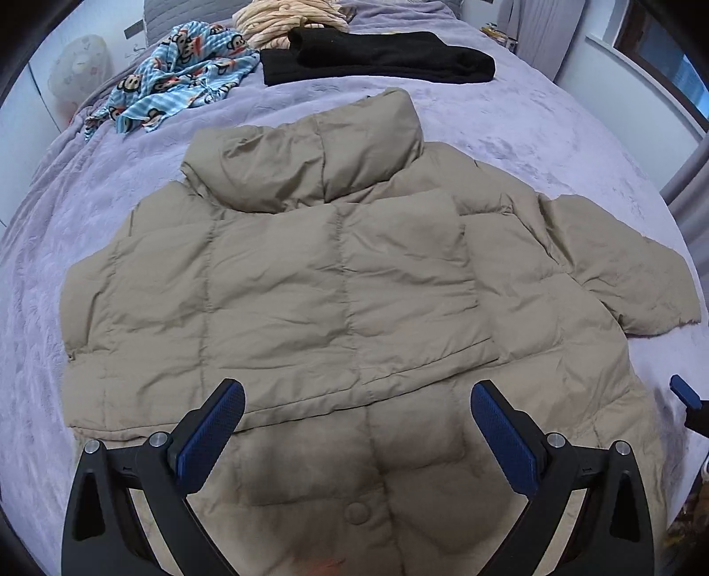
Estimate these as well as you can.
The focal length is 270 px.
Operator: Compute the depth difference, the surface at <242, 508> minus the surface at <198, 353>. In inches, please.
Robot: -1.3 inches
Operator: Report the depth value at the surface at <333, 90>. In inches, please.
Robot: 13.0 inches
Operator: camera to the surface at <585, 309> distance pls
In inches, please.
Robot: 6.7 inches
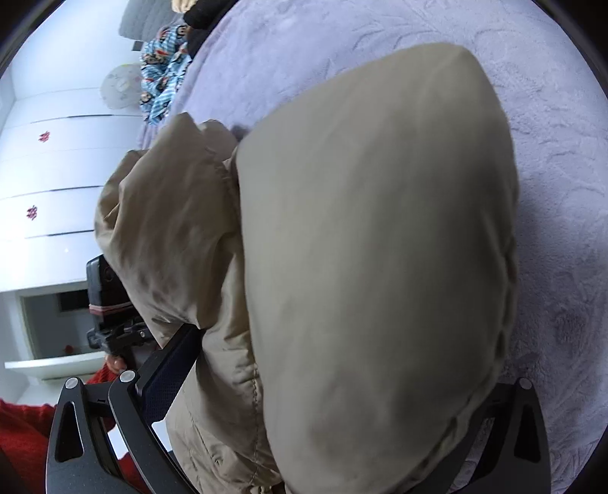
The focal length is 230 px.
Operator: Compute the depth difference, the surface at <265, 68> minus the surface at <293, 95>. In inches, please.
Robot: 1.2 inches
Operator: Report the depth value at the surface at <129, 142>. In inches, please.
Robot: 60.5 inches
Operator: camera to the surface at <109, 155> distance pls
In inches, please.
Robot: 55.6 inches
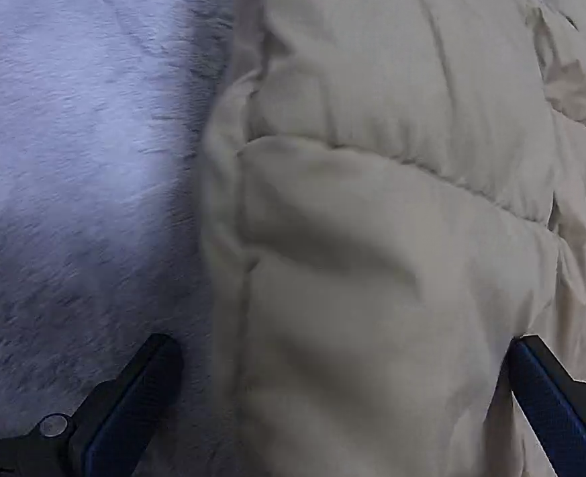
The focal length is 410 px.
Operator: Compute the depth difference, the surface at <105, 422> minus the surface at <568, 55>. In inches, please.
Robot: -3.0 inches
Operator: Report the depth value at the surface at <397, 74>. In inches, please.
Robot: 3.4 inches
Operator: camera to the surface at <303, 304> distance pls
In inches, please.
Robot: 3.1 inches
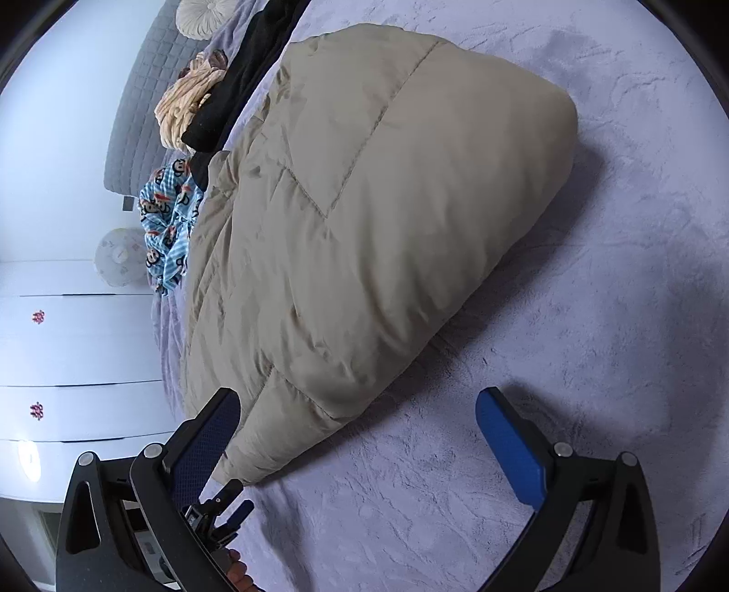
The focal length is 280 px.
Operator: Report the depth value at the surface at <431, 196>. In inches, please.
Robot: 3.0 inches
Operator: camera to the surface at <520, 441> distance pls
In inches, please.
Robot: 2.8 inches
